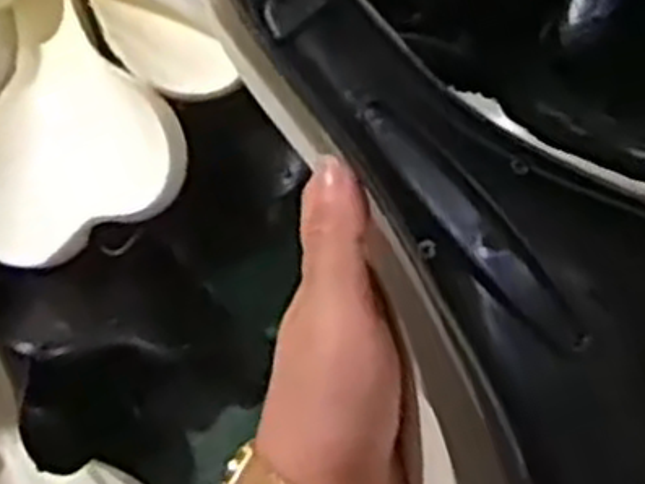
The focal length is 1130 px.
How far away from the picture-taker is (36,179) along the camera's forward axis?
77.1 cm

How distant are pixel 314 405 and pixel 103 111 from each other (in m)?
0.445

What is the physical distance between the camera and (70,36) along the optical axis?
32.66 inches

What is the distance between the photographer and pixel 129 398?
2.662 ft

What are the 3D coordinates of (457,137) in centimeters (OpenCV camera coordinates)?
(4.7, -3.7, 39.7)

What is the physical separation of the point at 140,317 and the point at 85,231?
0.328 feet

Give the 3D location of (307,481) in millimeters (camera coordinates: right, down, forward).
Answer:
(-5, 77, 369)

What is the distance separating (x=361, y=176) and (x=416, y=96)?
36 millimetres

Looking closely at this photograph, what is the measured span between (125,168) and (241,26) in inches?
14.83

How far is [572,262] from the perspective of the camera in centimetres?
39.8

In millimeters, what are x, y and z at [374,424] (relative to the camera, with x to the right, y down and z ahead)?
(17, 60, 372)

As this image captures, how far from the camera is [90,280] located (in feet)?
2.704

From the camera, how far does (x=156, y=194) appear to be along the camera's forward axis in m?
0.740

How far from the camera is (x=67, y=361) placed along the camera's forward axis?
2.554ft

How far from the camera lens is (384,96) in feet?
1.296

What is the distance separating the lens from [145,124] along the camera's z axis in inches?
29.53
